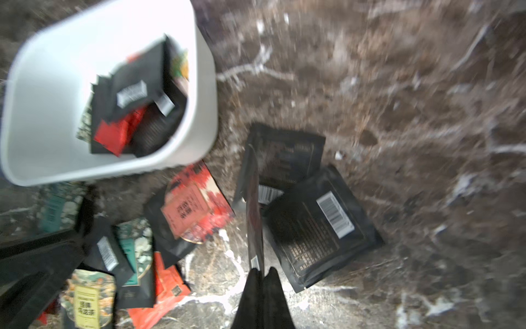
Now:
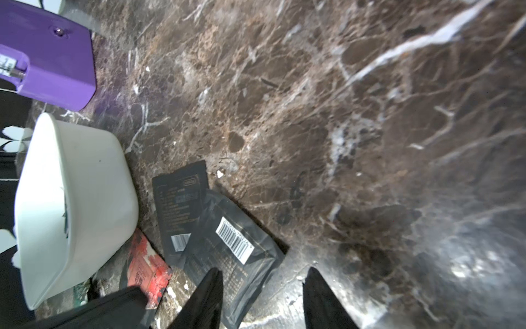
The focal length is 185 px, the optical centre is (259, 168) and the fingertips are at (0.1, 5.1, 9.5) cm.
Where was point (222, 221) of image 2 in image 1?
[327, 195]
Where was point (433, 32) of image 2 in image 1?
out of view
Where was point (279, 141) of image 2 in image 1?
[412, 159]
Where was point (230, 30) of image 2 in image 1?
[403, 51]
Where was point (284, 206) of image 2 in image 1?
[395, 208]
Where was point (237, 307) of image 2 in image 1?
[315, 270]
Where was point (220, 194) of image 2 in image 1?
[336, 173]
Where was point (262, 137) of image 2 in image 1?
[397, 149]
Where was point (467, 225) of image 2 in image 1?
out of view
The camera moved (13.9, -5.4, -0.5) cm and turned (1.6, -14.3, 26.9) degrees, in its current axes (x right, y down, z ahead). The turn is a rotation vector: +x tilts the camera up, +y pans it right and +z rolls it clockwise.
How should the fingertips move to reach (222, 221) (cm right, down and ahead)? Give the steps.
Match in image 1: (327, 195)
Lens distortion: small
With the camera's turn undone = (327, 195) rotated by (-1.6, 14.3, -26.9) degrees = (392, 154)
Disparity in x = 392 - 222 = 170 px
Pixels from centre = 392 - 259 = 133 px
Depth = (focal length * move right - pixels from centre * move ahead) / disparity = (185 * 13.9 - 133 * (-0.5)) / 170 = (2571.5 - (-66.5)) / 170 = 2638 / 170 = 15.5 cm
Right of the camera ~ -3.2 cm
Down from the camera ~ 4.1 cm
Offset = (right, down, depth) - fingertips = (-3.2, 4.1, 15.5) - (0.1, 5.1, 9.5) = (-3.3, -1.0, 6.0) cm
Would closing now pinch that exact spot? no
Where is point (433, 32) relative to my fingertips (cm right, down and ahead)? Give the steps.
Match in image 1: out of view, so can't triangulate
Estimated depth ~ 8.9 cm
Right of the camera ~ 8.4 cm
Down from the camera ~ -6.2 cm
Offset = (right, down, depth) - fingertips = (8.4, -6.2, 8.9) - (0.1, 5.1, 9.5) = (8.3, -11.3, -0.6) cm
Would closing now pinch that exact spot? no
